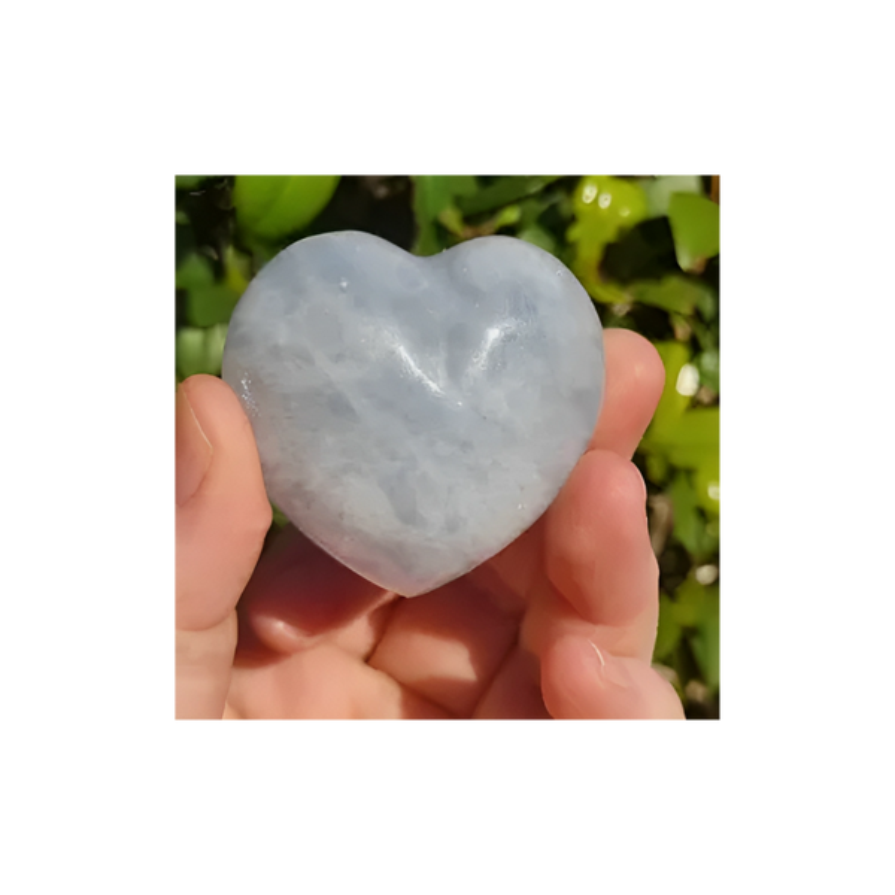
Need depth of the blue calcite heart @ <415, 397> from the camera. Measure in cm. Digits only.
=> 19.1
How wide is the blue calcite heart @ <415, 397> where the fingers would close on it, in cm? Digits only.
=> 6.0
